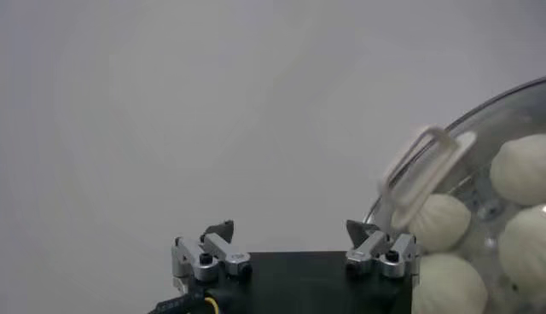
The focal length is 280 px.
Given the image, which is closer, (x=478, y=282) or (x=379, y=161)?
(x=478, y=282)

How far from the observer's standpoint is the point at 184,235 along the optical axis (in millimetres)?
575

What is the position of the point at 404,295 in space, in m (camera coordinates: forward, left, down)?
(0.137, -0.063, 0.067)

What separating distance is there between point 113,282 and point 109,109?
13.98 inches

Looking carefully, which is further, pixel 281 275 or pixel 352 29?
pixel 352 29

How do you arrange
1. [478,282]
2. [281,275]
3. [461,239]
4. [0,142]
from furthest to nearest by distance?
[0,142] > [461,239] > [478,282] > [281,275]

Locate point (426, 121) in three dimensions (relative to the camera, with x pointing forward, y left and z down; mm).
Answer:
(614, -334, -84)

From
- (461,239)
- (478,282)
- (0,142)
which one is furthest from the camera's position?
(0,142)

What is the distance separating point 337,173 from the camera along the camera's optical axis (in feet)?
1.961

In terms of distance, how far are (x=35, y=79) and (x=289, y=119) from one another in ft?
1.746

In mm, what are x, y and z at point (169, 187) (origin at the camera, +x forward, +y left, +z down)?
(578, 220, 57)

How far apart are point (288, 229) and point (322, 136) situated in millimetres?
209

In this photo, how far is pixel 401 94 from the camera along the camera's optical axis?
2.023 feet

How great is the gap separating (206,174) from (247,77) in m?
0.224

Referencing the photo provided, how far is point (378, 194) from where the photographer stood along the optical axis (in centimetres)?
59.7

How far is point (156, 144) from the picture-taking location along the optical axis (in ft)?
1.913

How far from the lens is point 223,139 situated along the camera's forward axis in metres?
0.590

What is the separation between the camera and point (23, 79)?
1.871 feet

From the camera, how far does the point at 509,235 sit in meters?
0.216

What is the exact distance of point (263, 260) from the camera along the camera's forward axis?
0.170 m

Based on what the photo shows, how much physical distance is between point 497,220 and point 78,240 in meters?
0.702

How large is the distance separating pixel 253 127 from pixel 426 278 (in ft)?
1.378

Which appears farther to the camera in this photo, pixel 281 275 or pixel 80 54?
pixel 80 54
